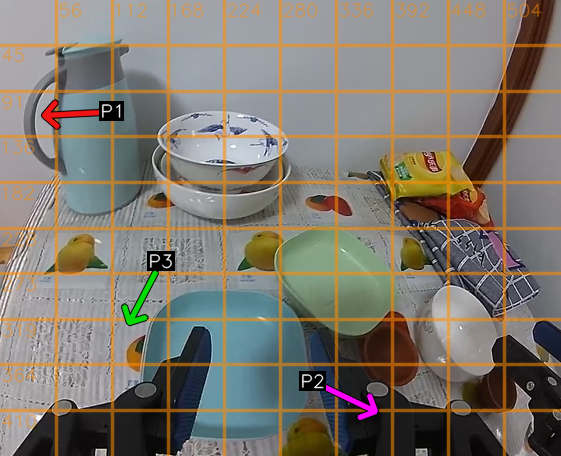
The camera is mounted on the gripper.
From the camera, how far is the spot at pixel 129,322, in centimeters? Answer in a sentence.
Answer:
The spot at pixel 129,322 lies at roughly 25.4 cm from the camera.
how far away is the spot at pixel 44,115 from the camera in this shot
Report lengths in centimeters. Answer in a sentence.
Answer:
The spot at pixel 44,115 sits 33.9 cm from the camera.
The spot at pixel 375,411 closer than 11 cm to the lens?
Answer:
yes
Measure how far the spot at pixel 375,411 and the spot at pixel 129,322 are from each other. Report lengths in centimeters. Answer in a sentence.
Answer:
Between the spot at pixel 375,411 and the spot at pixel 129,322, the distance is 26.3 cm.
